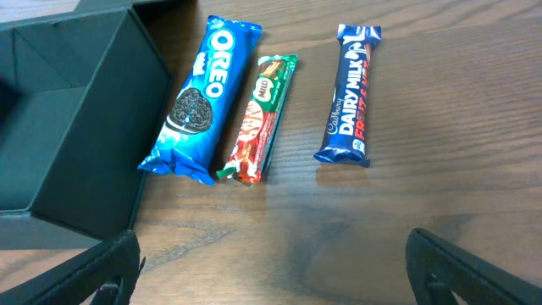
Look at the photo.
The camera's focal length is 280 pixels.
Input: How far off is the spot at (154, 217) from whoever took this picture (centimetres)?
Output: It's about 21.2 centimetres away.
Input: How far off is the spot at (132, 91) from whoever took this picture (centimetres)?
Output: It's about 21.0 centimetres away.
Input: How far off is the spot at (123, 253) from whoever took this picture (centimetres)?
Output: It's about 8.6 centimetres away.
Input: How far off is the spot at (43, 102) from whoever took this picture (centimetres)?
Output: It's about 28.7 centimetres away.
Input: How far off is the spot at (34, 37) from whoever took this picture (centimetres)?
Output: It's about 22.9 centimetres away.
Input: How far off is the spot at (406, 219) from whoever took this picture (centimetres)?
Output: It's about 18.0 centimetres away.
